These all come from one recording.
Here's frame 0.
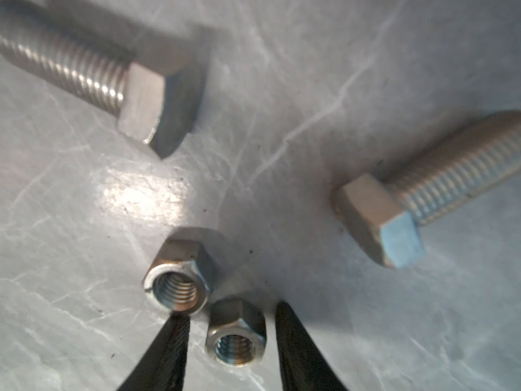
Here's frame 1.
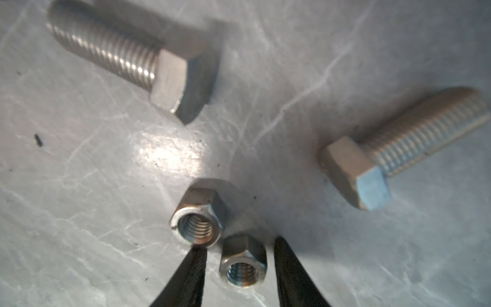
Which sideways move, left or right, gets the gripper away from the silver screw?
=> left
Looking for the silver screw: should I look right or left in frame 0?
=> right
